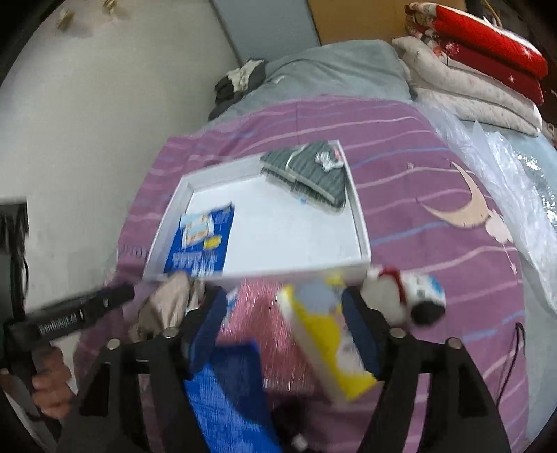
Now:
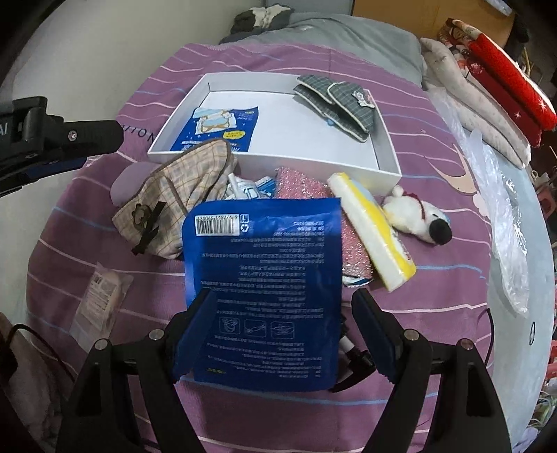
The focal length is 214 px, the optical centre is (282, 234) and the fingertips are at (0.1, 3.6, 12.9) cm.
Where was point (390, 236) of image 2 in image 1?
[338, 359]
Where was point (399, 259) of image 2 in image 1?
[349, 381]
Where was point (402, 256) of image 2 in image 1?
[356, 373]
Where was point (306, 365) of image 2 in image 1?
out of view
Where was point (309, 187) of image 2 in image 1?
[256, 304]
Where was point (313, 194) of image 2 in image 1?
[260, 311]
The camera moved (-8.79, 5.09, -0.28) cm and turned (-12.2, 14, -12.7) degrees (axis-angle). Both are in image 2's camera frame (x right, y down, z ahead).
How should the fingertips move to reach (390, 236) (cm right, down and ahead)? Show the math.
In image 1: (338, 359)
Lens distortion: significant, but it mostly cancels in the depth
Without the rotation = (338, 359) rotated by (12.2, -14, 12.7) degrees = (261, 305)
Parallax in x = 261 - 390 = -129 px
Pixels from centre = 261 - 282 = -21 px
Depth = (focal length × move right - pixels from centre × move ahead) / parallax = (214 × (-8.79) - (-21) × (-0.28)) / (-129) = (-1881.06 - 5.88) / (-129) = -1886.94 / (-129) = 14.6 cm
Right of the camera ≈ 8.0 cm
Down from the camera ≈ 0.1 cm
From the fingertips = (right, down, depth) - fingertips = (8.0, 0.1, 14.6) - (0.1, 3.6, 12.9) = (7.9, -3.5, 1.7) cm
Between the fingers? no
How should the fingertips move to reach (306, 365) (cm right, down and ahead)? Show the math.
In image 1: out of view, so can't triangulate
Depth by eye ≈ 11.0 cm
Right of the camera ≈ 1.4 cm
Down from the camera ≈ 7.8 cm
From the fingertips = (right, down, depth) - fingertips = (1.4, 7.8, 11.0) - (0.1, 3.6, 12.9) = (1.3, 4.2, -1.9) cm
Between the fingers? no
